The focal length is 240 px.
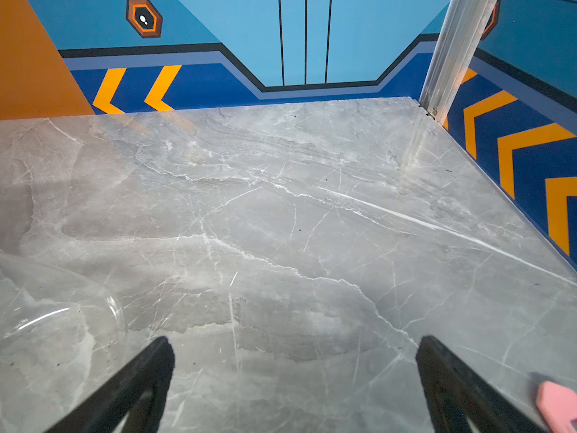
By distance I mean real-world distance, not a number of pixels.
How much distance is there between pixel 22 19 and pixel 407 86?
1.889 ft

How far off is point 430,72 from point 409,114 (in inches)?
4.32

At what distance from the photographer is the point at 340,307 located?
7.23 inches

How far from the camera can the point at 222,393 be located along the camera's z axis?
0.507 feet

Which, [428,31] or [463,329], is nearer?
[463,329]

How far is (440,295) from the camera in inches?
7.31

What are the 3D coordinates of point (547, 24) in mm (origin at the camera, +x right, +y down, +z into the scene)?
(286, -198, 250)

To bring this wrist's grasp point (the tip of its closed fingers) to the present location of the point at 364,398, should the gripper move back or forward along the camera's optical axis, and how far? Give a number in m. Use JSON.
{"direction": "forward", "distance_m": 0.053}

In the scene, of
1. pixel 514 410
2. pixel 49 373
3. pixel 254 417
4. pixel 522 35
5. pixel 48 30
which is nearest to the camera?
pixel 514 410

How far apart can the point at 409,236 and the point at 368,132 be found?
6.74 inches

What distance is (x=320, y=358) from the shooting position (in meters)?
0.163

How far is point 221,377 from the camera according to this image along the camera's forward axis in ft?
0.524

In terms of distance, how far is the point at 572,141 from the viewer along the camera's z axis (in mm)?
239

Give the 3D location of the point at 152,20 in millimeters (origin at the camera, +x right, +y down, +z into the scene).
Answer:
(-188, -256, 339)

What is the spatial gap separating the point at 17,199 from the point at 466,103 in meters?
0.604

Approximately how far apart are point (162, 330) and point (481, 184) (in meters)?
0.333

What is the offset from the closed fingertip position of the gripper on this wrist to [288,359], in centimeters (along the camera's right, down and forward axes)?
(-0.3, 4.1, 6.8)

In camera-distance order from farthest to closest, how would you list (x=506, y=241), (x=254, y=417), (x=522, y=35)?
1. (x=522, y=35)
2. (x=506, y=241)
3. (x=254, y=417)

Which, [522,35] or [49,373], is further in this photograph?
[522,35]

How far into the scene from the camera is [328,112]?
1.238 feet

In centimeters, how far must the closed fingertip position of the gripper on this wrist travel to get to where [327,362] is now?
8.2

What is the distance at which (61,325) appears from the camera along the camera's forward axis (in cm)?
18.6

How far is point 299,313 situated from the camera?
18.3 centimetres

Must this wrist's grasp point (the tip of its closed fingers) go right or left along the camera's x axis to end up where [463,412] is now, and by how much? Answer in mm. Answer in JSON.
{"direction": "right", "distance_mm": 50}

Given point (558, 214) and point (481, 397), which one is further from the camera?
point (558, 214)

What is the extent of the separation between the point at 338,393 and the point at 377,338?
4.3cm

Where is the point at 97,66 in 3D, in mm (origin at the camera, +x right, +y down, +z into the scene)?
(-288, -213, 375)
